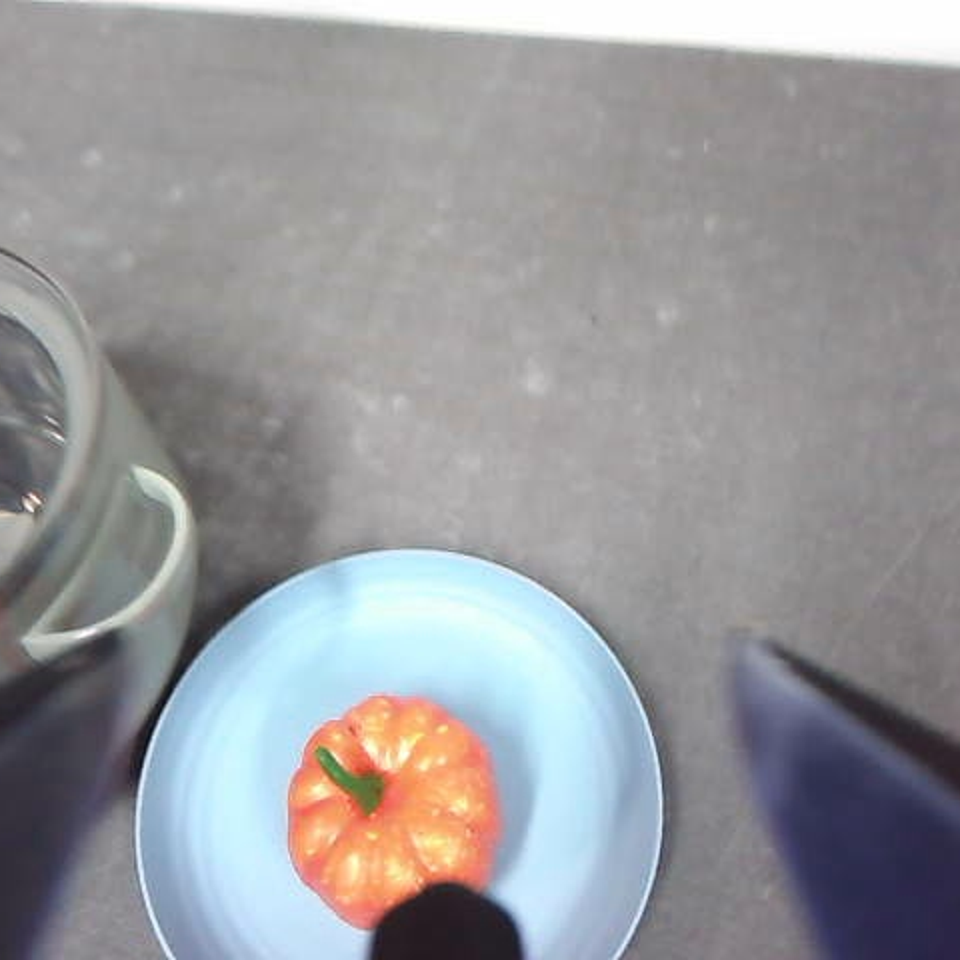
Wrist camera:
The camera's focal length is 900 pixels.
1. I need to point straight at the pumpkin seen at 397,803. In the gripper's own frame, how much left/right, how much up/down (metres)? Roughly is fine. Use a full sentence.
In the tool frame, pointing the fingers straight at the pumpkin seen at 397,803 calls for a shift of 0.01 metres to the left and 0.14 metres down.
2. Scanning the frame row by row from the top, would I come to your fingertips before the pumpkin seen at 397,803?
Yes.
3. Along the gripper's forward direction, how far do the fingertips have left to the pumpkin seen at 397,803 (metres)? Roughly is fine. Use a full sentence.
In the gripper's forward direction, the gap from the tips to the pumpkin seen at 397,803 measures 0.13 metres.
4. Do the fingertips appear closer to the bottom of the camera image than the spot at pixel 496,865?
No.
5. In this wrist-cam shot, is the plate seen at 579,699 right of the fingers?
Yes
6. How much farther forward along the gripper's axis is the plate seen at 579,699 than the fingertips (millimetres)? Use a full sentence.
Along where the gripper points, the separation between its tips and the plate seen at 579,699 is 202 millimetres.
